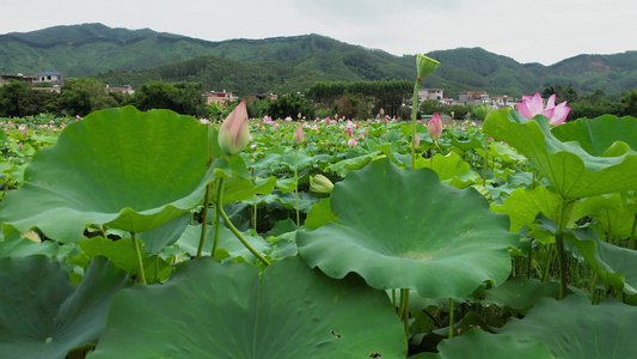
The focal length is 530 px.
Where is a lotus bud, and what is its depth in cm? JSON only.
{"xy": [234, 131], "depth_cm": 111.9}
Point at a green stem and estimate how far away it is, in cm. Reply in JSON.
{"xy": [561, 251], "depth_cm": 128.5}
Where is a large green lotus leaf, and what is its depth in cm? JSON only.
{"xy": [409, 233], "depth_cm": 121.9}
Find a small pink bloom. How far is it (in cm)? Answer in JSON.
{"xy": [539, 109], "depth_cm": 171.9}
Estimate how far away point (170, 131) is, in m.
1.246
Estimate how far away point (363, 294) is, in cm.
105.8
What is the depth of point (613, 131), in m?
1.622
